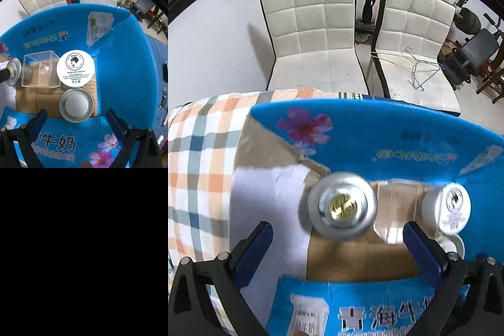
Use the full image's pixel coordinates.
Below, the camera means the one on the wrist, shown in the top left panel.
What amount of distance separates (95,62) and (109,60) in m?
0.04

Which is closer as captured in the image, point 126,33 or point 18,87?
point 126,33

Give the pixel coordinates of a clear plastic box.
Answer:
(40, 69)

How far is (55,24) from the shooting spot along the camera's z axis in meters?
0.09

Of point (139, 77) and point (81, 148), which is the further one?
point (81, 148)

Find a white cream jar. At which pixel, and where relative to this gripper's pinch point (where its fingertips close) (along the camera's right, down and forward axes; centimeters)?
[76, 68], offset (-0.1, -6.7, -0.5)

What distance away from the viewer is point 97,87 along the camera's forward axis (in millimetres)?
159

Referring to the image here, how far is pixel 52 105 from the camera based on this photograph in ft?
0.54

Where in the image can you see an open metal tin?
(76,104)

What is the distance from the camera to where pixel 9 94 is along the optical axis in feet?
0.50

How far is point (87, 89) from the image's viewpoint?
0.16 metres

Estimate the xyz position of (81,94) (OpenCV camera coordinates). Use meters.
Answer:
(-0.004, 0.017, 0.133)

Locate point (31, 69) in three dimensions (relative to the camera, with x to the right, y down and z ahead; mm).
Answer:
(-129, -37, 163)

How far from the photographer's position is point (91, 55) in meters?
0.16

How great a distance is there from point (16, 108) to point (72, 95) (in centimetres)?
18.1

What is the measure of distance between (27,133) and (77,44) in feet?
0.50

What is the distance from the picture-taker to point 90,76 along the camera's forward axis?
0.396ft

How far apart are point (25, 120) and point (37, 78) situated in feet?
0.38

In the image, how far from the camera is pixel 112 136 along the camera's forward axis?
113 mm

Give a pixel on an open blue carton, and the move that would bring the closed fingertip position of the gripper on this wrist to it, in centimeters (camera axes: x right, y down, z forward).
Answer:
[122,72], offset (6.8, -6.0, -1.9)

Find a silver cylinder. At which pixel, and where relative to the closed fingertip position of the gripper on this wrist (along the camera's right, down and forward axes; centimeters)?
(15,72), offset (-12.4, -6.8, -1.4)

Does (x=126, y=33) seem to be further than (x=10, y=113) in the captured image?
No
